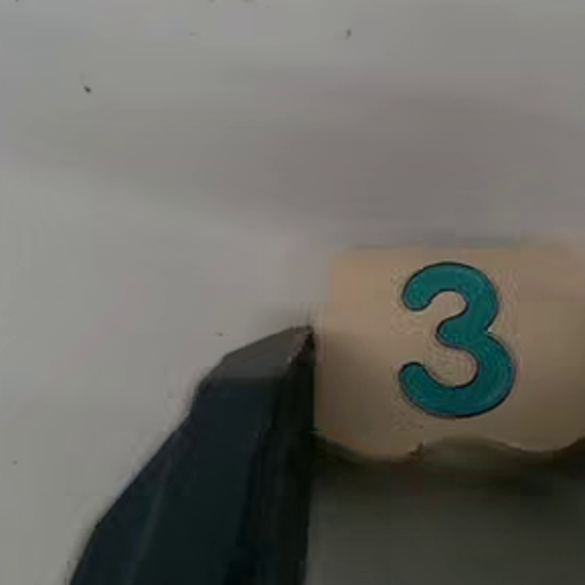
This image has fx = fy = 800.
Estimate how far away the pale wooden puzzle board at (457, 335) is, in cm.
10.2
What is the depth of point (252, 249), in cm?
11.3
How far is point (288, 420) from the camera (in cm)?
7.8
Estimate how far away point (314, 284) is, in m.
0.110
